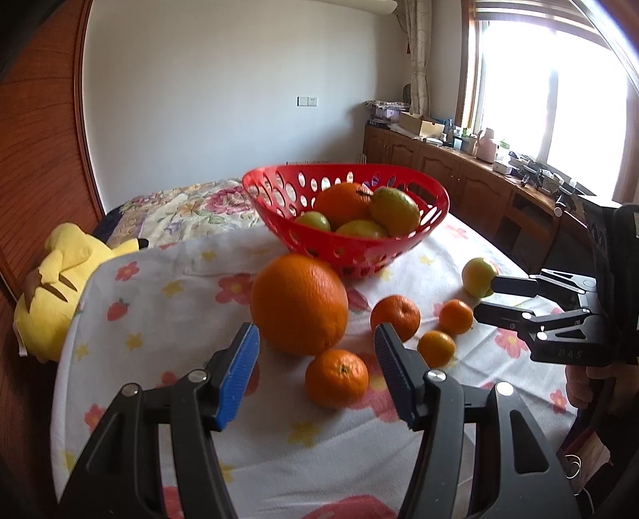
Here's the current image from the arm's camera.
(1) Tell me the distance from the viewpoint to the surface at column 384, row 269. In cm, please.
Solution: 30.2 cm.
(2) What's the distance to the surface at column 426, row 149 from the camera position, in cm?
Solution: 144.5 cm.
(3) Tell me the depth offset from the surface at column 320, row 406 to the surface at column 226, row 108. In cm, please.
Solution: 138.0 cm.
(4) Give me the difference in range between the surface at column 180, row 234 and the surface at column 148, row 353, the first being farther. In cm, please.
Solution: 64.0 cm.
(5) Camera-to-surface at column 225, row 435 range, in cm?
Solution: 13.9 cm.
